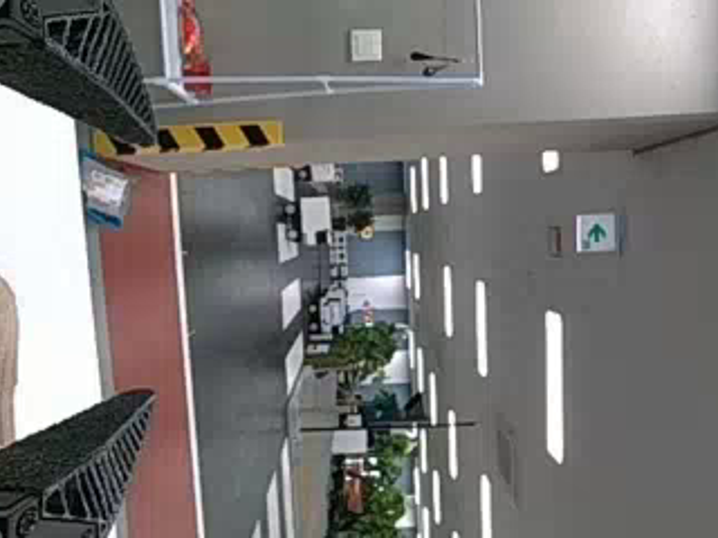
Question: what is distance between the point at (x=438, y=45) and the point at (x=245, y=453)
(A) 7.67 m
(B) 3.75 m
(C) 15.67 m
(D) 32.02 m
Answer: B

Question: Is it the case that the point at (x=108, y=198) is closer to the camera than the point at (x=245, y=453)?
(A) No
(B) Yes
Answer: B

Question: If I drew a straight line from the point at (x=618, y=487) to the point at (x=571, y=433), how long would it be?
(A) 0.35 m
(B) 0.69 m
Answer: B

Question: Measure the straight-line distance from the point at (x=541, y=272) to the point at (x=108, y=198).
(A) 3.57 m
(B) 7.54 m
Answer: A

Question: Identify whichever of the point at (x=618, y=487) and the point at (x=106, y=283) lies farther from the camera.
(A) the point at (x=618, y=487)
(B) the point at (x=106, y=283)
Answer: A

